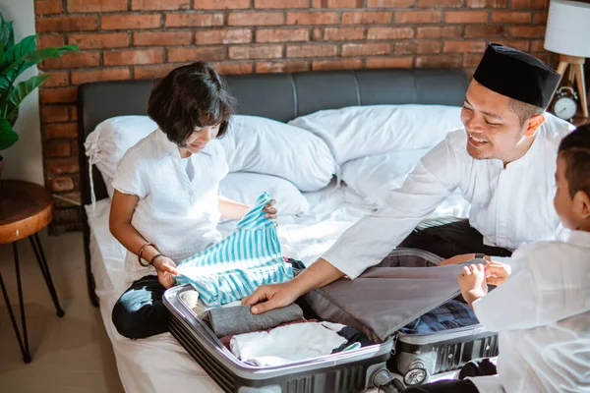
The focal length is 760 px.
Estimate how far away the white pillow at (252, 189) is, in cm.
266.2
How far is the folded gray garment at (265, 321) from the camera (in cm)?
170.6
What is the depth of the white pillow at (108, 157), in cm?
261.7
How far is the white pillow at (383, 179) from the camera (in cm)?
283.2
